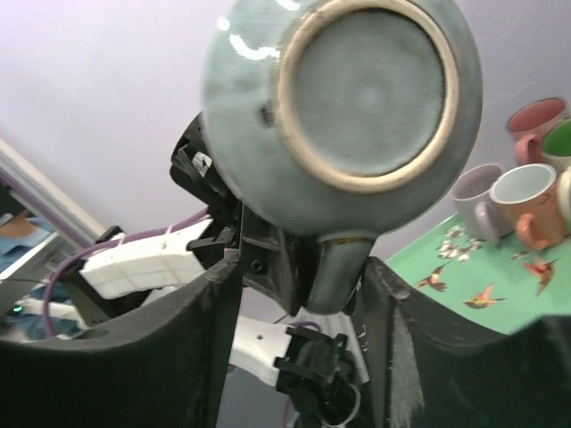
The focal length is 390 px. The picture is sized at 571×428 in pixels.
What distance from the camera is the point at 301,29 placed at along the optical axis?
0.098 metres

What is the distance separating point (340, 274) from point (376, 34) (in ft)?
0.255

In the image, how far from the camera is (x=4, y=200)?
31.06 inches

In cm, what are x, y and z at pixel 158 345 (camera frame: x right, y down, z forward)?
(-2.3, 2.4, 7.1)

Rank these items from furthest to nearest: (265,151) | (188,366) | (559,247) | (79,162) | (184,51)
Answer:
(79,162) → (184,51) → (559,247) → (265,151) → (188,366)

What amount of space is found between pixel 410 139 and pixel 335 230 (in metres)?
0.036

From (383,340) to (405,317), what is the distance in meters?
0.011

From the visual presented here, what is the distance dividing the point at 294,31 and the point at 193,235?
31.1 cm

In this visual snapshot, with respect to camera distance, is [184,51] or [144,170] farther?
[144,170]

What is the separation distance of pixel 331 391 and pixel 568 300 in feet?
1.031

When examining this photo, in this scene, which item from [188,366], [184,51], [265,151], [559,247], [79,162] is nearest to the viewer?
[188,366]

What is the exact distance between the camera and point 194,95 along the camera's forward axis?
66.6 centimetres

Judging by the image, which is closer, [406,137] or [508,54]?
[406,137]

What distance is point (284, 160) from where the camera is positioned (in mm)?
109

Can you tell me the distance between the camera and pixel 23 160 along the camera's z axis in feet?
2.293

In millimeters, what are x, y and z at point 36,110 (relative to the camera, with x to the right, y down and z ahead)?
(-408, -171, 672)

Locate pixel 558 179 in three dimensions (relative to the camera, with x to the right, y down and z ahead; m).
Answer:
(0.359, -0.045, 0.476)

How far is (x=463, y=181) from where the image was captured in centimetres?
62.1

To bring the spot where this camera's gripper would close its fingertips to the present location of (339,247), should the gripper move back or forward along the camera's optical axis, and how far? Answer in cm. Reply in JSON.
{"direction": "back", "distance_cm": 1.9}

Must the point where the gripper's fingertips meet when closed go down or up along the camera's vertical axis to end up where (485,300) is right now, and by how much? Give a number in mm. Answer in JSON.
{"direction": "down", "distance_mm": 103}

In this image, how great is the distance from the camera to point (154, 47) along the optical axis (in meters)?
0.637

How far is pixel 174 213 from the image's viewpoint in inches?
29.28

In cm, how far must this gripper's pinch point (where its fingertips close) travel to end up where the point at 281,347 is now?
36.8

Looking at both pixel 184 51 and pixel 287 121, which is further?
pixel 184 51

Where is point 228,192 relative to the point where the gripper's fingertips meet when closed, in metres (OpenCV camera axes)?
(-0.051, -0.037, 0.171)

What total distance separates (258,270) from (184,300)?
4.65 inches

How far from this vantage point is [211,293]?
10.4 cm
